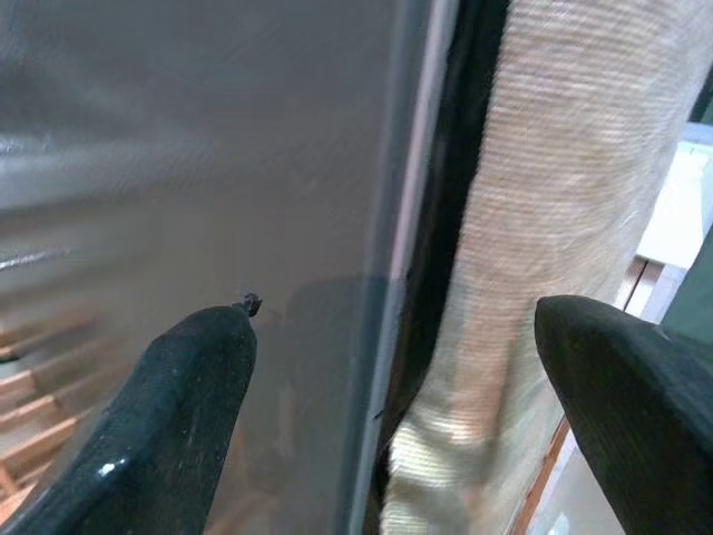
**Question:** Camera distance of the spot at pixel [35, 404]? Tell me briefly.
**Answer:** 39.9 centimetres.

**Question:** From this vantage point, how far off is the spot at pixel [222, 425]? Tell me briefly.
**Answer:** The depth is 8.3 centimetres.

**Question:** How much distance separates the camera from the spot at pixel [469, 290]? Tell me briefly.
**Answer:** Its depth is about 10.4 centimetres.

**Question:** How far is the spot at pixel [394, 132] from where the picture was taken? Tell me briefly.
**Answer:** 9.7 centimetres, roughly.

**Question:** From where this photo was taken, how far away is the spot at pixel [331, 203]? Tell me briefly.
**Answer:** About 11.3 centimetres from the camera.

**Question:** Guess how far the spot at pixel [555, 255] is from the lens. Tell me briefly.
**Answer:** Its depth is about 10.6 centimetres.

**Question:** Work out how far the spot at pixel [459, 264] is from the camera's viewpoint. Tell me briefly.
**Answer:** It's about 10.1 centimetres away.

